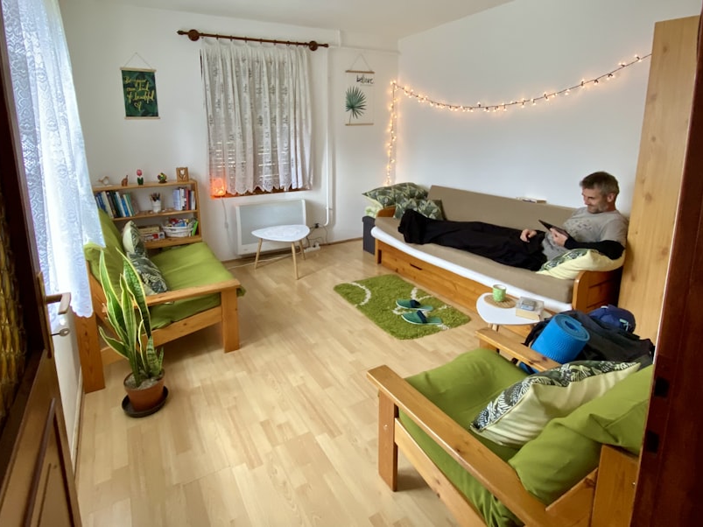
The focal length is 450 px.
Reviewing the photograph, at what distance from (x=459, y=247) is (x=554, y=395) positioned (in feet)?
8.24

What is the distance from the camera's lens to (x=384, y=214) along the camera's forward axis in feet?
15.5

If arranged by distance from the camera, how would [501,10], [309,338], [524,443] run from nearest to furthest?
[524,443] < [309,338] < [501,10]

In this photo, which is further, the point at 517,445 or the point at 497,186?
the point at 497,186

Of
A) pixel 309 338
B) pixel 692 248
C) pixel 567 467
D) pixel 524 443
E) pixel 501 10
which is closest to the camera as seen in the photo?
pixel 692 248

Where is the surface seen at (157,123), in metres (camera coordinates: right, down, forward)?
(-1.78, -1.28, 4.06)

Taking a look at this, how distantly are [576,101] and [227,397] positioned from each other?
11.0 feet

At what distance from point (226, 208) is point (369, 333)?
2241mm

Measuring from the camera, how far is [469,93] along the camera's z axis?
4.52 metres

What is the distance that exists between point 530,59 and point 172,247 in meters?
3.53

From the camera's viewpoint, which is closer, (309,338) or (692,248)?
(692,248)

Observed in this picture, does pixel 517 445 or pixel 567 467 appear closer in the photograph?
pixel 567 467

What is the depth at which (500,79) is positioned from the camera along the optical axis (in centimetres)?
421

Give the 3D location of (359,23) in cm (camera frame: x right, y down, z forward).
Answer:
(7, -237, 450)

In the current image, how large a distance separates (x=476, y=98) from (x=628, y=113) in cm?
146

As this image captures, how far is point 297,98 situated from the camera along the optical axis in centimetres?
465

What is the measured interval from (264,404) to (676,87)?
2.73 m

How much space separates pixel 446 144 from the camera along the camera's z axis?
192 inches

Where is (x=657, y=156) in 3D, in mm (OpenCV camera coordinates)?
(1691, -595, 2633)

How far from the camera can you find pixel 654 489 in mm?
560

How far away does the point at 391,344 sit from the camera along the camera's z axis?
3058mm

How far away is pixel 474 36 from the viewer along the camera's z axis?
14.3ft

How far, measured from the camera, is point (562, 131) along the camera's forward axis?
377 cm
